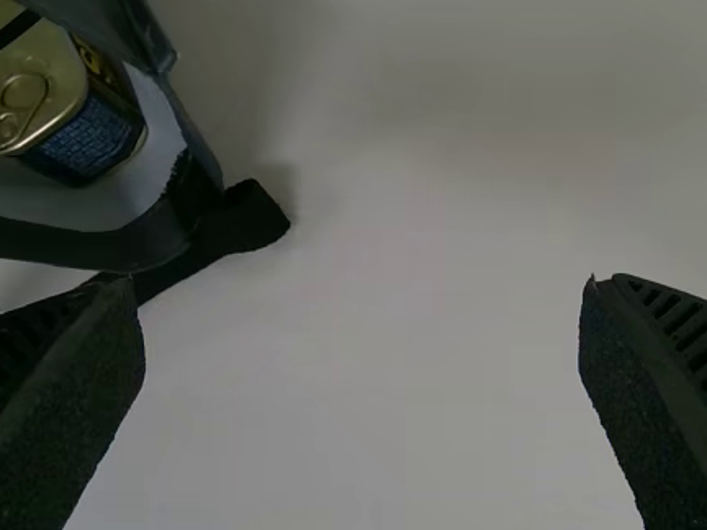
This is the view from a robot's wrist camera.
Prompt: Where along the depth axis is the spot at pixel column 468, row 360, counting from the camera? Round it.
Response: 26 centimetres

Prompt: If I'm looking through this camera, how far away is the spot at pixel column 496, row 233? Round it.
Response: 26 centimetres

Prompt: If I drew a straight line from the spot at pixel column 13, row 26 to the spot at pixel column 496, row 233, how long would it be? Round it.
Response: 23 centimetres

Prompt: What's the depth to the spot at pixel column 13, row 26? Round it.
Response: 29 centimetres

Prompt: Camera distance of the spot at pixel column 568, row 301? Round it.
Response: 25 centimetres

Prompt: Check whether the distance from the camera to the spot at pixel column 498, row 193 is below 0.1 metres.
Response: No

